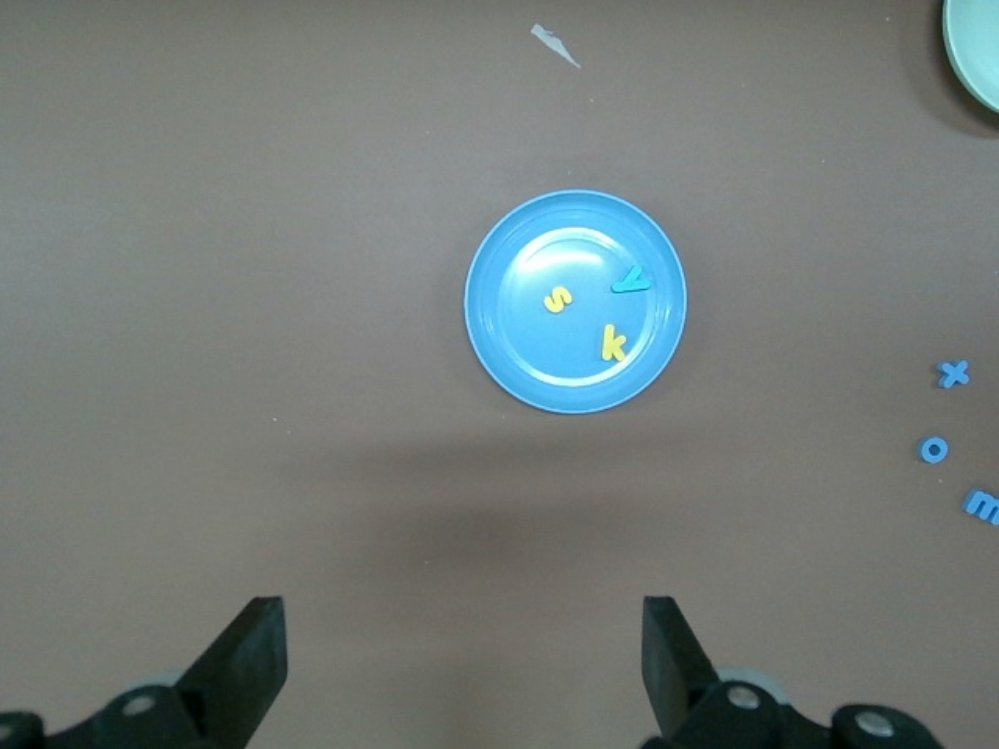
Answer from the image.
| forward reach from the jaw tips to the blue plate at pixel (578, 287) | 398 millimetres. |
| the blue plate at pixel (578, 287) offset left or right of the jaws | 77 millimetres right. |
| Cam-frame end effector up/down to face the blue plate at pixel (578, 287) | Up. |
